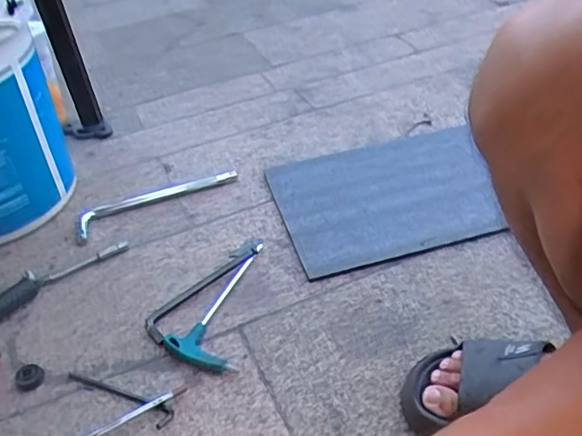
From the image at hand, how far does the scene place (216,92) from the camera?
1.079m

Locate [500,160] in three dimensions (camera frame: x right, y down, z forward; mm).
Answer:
(129, -35, 353)

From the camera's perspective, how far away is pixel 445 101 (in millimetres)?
1042

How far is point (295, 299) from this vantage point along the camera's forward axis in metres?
0.710

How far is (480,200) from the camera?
803 mm

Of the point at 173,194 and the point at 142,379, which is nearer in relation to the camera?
the point at 142,379

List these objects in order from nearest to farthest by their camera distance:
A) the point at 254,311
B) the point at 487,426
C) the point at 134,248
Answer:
the point at 487,426 < the point at 254,311 < the point at 134,248

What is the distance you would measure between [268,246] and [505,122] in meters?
0.494

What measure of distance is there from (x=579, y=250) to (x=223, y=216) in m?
0.558

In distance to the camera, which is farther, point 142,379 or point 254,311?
point 254,311

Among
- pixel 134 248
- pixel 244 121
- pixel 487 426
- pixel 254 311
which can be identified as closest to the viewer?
pixel 487 426

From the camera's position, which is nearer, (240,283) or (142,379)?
(142,379)

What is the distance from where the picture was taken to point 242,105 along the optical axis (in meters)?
1.054

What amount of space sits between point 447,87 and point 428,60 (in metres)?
0.099

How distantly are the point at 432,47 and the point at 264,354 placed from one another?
31.59 inches

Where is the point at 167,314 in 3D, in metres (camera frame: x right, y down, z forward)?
(-0.149, 0.116, 0.693)

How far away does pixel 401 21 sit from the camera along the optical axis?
128.7cm

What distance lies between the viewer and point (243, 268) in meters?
0.742

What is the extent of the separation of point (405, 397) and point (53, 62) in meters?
0.766

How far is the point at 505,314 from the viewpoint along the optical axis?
2.196 feet

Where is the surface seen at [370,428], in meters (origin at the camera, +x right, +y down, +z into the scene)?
(0.080, 0.213, 0.577)

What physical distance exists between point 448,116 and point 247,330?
0.558 meters

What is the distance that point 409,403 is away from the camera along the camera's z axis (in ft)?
1.919
